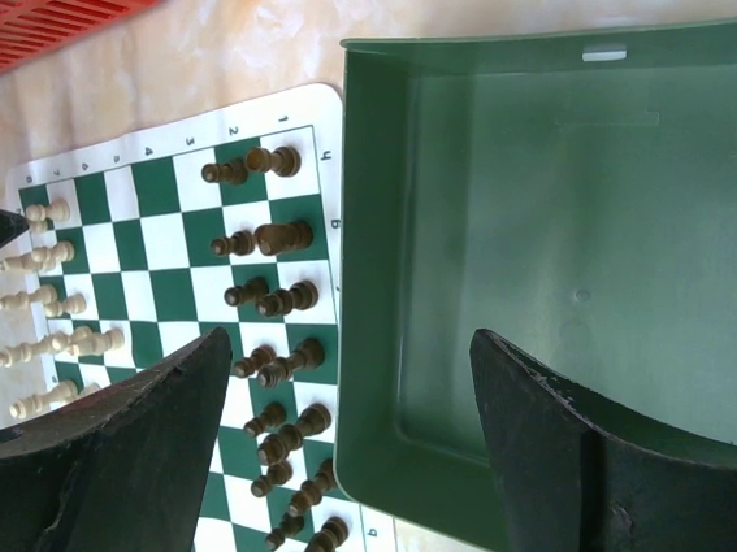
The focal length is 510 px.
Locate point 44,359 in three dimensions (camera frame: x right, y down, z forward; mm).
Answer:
(-286, 74, 444)

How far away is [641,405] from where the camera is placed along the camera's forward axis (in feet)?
0.730

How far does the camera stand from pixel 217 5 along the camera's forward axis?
295 mm

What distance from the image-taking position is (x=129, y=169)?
351mm

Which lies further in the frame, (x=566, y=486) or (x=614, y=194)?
(x=614, y=194)

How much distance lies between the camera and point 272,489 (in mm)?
312

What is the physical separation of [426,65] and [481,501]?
0.197m

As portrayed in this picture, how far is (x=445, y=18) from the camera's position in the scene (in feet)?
0.772

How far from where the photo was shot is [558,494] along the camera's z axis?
0.284ft

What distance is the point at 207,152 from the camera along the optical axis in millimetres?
315

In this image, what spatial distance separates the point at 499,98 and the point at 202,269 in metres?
0.212

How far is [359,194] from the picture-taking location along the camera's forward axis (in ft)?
0.720

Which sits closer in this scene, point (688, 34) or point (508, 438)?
point (508, 438)

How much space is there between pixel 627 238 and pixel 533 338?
6.1 cm

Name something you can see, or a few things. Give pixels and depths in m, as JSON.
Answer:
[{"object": "tray", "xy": [572, 216], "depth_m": 0.223}]

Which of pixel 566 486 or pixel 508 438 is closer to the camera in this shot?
pixel 566 486

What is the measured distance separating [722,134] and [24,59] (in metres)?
0.432

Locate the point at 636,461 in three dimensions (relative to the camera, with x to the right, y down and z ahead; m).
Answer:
(0.033, 0.023, 0.063)
